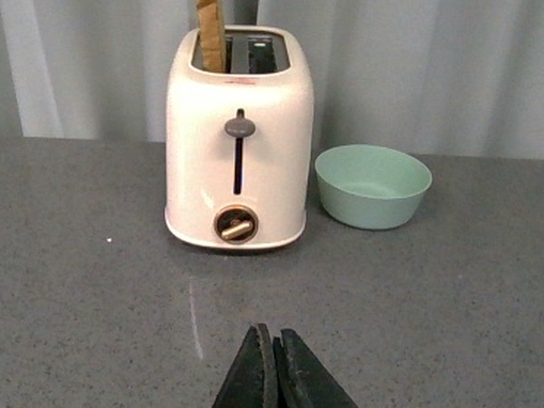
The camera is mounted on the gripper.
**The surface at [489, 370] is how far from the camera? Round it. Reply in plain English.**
The range from the camera to the surface at [489, 370] is 44 cm.

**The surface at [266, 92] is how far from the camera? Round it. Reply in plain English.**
The range from the camera to the surface at [266, 92] is 47 cm.

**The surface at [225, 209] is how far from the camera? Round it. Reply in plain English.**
The range from the camera to the surface at [225, 209] is 51 cm.

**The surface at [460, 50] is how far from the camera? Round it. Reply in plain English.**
The range from the camera to the surface at [460, 50] is 73 cm.

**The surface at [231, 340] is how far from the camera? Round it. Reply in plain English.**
The range from the camera to the surface at [231, 340] is 45 cm.

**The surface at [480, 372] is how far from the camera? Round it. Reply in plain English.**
The range from the camera to the surface at [480, 372] is 44 cm.

